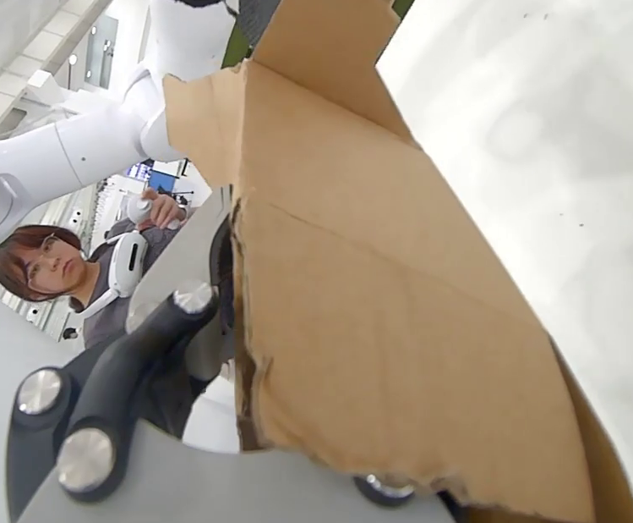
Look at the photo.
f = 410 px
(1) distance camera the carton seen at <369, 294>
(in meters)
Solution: Roughly 0.078 m.
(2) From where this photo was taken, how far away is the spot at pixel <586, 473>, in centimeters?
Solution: Somewhere near 8.1 cm.
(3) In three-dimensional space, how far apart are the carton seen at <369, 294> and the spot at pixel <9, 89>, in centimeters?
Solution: Just about 685.5 cm.
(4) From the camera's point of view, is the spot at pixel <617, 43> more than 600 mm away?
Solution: No
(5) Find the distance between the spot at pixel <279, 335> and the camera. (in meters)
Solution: 0.065 m or so.
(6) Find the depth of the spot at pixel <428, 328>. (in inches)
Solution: Close to 3.2 in.
